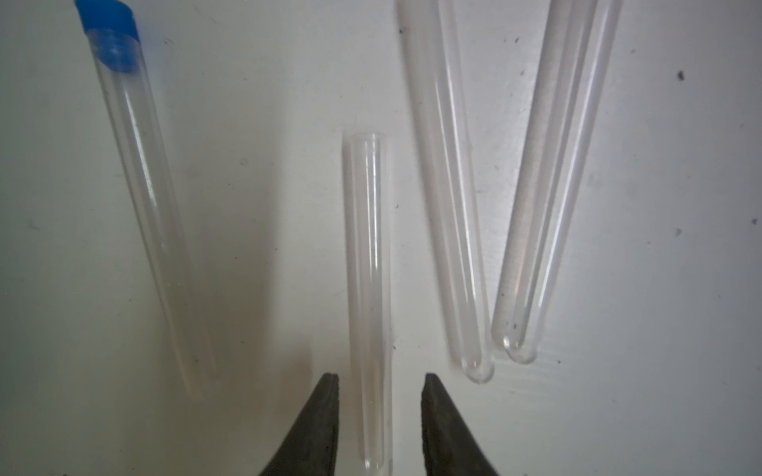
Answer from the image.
fingers to the slender tube seen at (366,200) forward along the tool axis - 4.6 cm
the test tube seen at (109,27) horizontal side vs hand - left
the test tube seen at (109,27) camera range - 10.0 cm
fingertip aim correction toward the slender tube seen at (366,200) - left: 0.6 cm and up: 5.0 cm
